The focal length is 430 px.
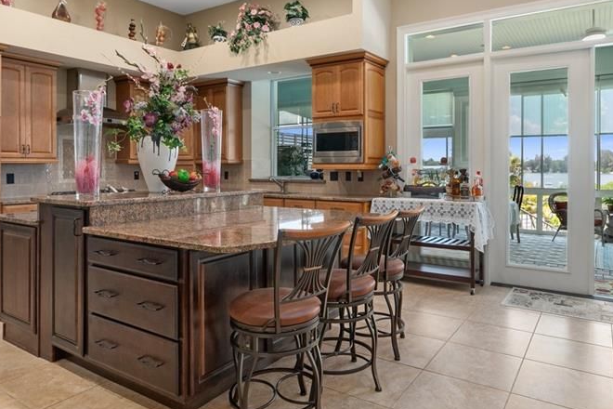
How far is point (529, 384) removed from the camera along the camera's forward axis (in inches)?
98.2

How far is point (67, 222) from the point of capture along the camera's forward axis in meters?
2.66

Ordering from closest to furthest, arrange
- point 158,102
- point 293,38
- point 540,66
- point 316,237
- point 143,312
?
point 316,237, point 143,312, point 158,102, point 540,66, point 293,38

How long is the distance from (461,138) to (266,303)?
11.3ft

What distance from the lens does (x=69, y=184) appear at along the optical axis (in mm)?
5699

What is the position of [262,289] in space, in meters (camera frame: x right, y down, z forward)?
(-0.22, 0.43, 2.32)

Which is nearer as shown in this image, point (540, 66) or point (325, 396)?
point (325, 396)

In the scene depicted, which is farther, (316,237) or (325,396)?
(325,396)

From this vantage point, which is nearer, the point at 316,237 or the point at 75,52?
the point at 316,237

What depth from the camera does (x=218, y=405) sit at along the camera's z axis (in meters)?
2.34

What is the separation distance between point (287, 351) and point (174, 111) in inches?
74.6

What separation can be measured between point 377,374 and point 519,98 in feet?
10.6

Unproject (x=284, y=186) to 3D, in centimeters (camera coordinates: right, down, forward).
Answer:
(-29, -27, 603)

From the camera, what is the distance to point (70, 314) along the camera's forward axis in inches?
107

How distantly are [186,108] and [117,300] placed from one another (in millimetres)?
1371

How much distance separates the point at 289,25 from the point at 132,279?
402 cm

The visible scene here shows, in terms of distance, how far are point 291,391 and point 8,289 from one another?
82.8 inches

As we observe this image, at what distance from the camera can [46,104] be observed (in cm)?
522

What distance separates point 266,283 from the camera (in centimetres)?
260

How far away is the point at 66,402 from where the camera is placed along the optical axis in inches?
95.1

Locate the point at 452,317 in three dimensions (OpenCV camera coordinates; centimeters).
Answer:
(120, 91, 359)

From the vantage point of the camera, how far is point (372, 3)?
4641mm

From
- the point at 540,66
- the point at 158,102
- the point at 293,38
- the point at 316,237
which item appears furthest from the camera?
the point at 293,38
